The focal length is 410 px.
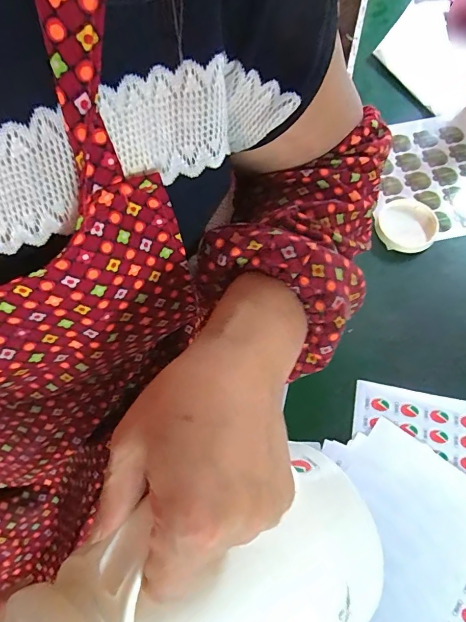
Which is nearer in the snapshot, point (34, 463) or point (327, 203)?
point (327, 203)

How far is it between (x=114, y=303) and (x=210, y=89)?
12.0 centimetres

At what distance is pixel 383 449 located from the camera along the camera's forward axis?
44.9 centimetres

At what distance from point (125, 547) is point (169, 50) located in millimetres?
232

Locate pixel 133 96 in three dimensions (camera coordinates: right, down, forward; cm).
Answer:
(-4.5, -9.6, 18.3)

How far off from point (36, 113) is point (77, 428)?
261 millimetres

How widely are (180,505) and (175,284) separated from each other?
0.437ft

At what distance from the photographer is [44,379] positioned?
26.9 centimetres

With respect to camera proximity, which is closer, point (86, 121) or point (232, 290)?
point (86, 121)

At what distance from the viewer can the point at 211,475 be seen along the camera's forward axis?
17.3 centimetres

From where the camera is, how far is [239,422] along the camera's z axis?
0.190m

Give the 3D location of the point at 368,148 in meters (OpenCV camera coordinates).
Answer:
(0.094, -0.112, 0.281)

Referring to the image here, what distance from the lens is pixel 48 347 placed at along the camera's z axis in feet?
0.783

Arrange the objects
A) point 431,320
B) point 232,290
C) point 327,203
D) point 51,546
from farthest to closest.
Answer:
1. point 431,320
2. point 51,546
3. point 327,203
4. point 232,290

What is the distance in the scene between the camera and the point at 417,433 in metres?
0.460

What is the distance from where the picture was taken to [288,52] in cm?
21.3

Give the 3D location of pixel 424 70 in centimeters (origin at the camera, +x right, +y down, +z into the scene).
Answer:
(37.0, -46.5, 78.9)

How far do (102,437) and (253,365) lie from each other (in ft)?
0.727

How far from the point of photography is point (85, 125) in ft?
0.533

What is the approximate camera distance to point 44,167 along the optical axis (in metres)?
0.179

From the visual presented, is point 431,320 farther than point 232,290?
Yes

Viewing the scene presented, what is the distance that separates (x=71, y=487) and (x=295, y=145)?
1.248ft

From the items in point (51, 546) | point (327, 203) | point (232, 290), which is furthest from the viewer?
point (51, 546)
